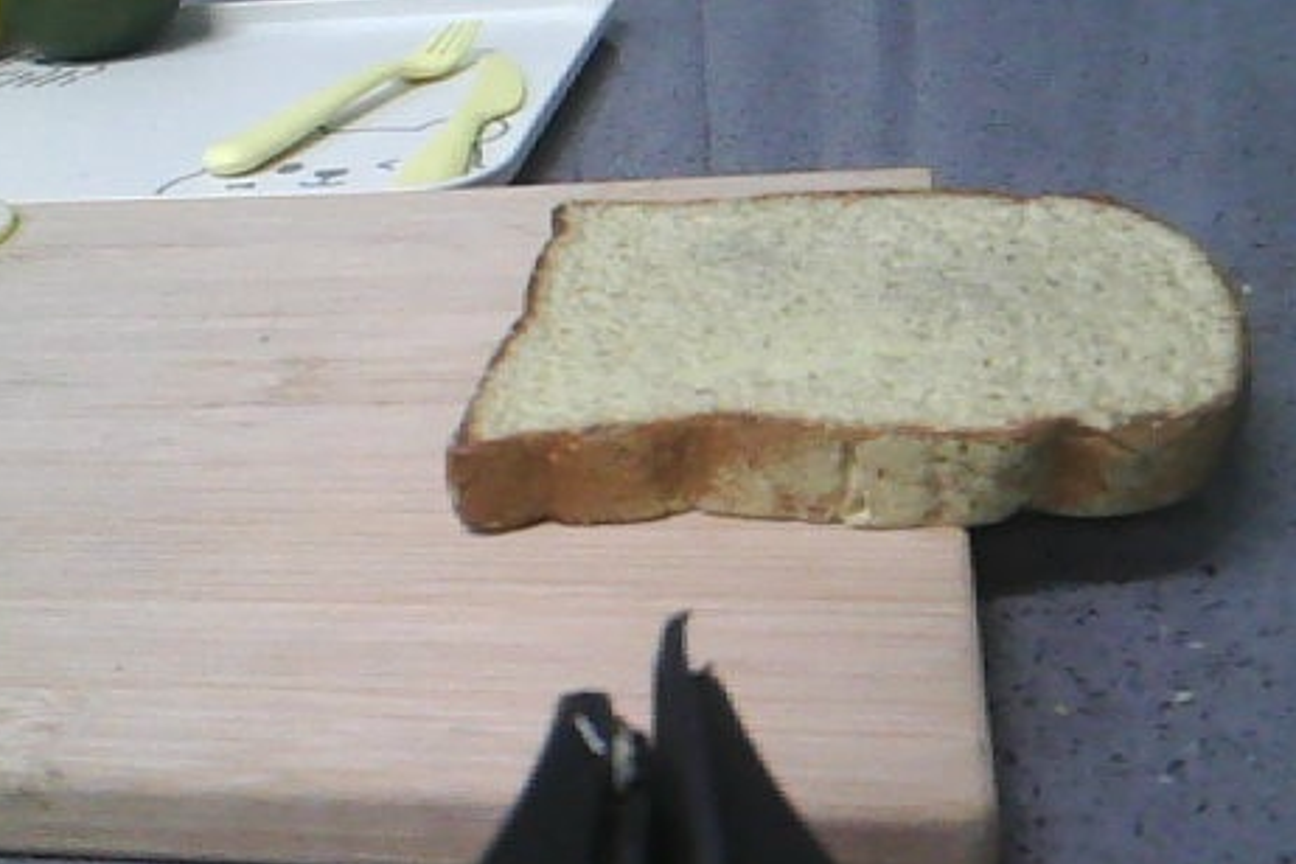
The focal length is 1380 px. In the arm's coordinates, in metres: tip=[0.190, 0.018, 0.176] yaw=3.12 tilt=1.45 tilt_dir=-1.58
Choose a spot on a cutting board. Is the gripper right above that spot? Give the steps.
Cutting board: pixel (155, 562)
Where the gripper would land: below the picture
Gap right in the picture ≈ -0.095 m
Gap up in the picture ≈ 0.120 m
Picture right, in the arm's axes = (cos(yaw), sin(yaw)) = (cos(3.12), sin(3.12)) = (-1.000, 0.022)
Picture up, in the arm's axes = (-sin(yaw), cos(yaw)) = (-0.022, -1.000)
Move = gap right × picture right + gap up × picture up = -0.095 × (-1.000, 0.022) + 0.120 × (-0.022, -1.000) = (0.092, -0.122) m
New position = tip + move = (0.190, 0.018) + (0.092, -0.122) = (0.282, -0.104) m
Length of the move = √(0.092² + (-0.122)²) = 0.153 m
Lined up (within 0.02 m)? 0.153 ≥ 0.02, so no
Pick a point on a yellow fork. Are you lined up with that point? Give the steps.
Yellow fork: pixel (343, 93)
Where the gripper would land: below the picture
Gap right in the picture ≈ -0.115 m
Gap up in the picture ≈ 0.426 m
Picture right, in the arm's axes = (cos(yaw), sin(yaw)) = (cos(3.12), sin(3.12)) = (-1.000, 0.022)
Picture up, in the arm's axes = (-sin(yaw), cos(yaw)) = (-0.022, -1.000)
Move = gap right × picture right + gap up × picture up = -0.115 × (-1.000, 0.022) + 0.426 × (-0.022, -1.000) = (0.106, -0.429) m
New position = tip + move = (0.190, 0.018) + (0.106, -0.429) = (0.296, -0.411) m
Length of the move = √(0.106² + (-0.429)²) = 0.442 m
Lined up (within 0.02 m)? 0.442 ≥ 0.02, so no
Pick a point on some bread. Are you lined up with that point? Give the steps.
Bread: pixel (854, 349)
Where the gripper would land: below the picture
Gap right in the picture ≈ 0.036 m
Gap up in the picture ≈ 0.145 m
Picture right, in the arm's axes = (cos(yaw), sin(yaw)) = (cos(3.12), sin(3.12)) = (-1.000, 0.022)
Picture up, in the arm's axes = (-sin(yaw), cos(yaw)) = (-0.022, -1.000)
Move = gap right × picture right + gap up × picture up = 0.036 × (-1.000, 0.022) + 0.145 × (-0.022, -1.000) = (-0.039, -0.144) m
New position = tip + move = (0.190, 0.018) + (-0.039, -0.144) = (0.151, -0.126) m
Length of the move = √((-0.039)² + (-0.144)²) = 0.149 m
Lined up (within 0.02 m)? 0.149 ≥ 0.02, so no
